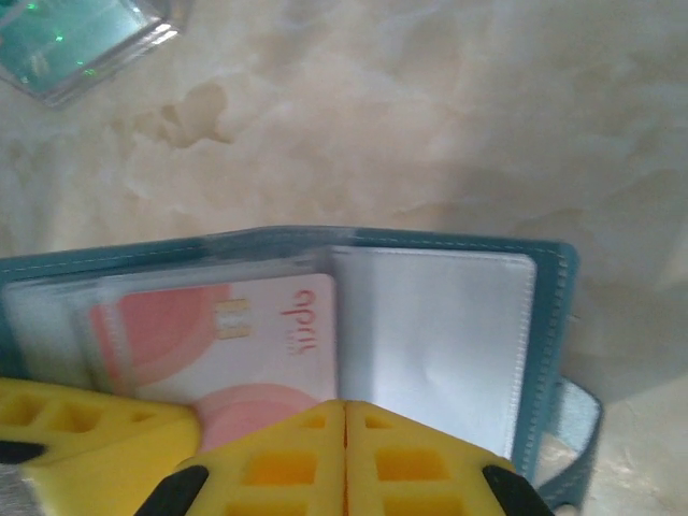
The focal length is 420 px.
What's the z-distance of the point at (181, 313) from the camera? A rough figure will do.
11 centimeters
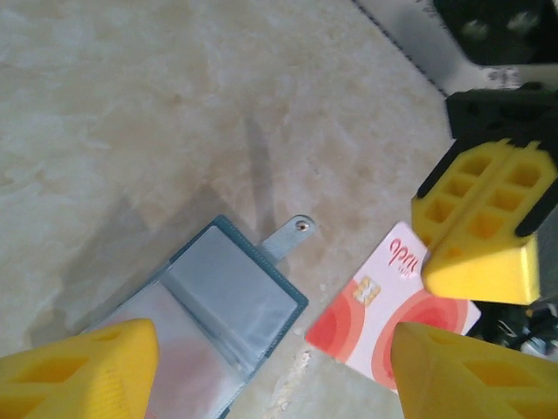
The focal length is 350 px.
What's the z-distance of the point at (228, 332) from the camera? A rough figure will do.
25 centimeters
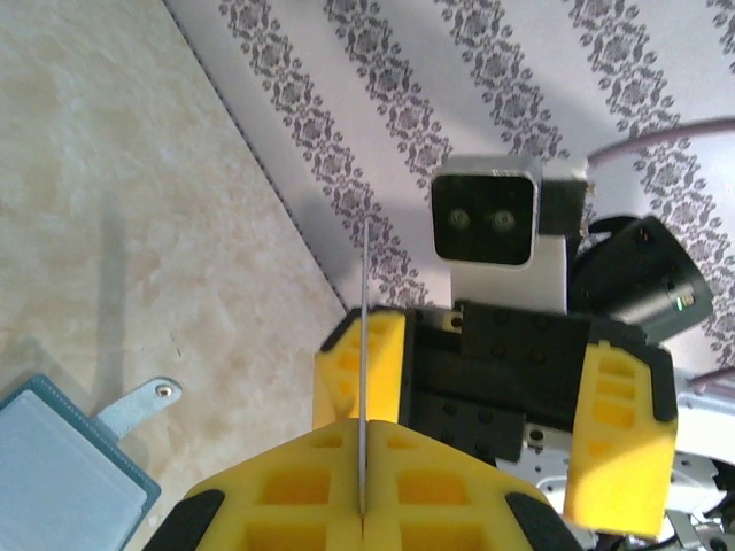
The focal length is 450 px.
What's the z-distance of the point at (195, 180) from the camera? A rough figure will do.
48 centimeters
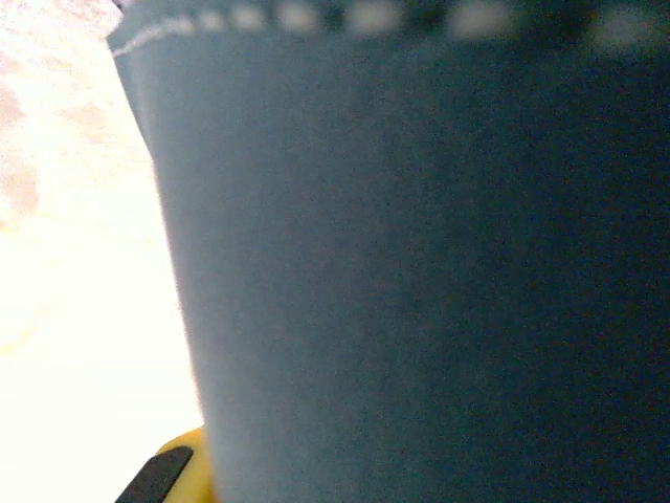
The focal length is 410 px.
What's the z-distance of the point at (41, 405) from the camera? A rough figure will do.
23 centimeters
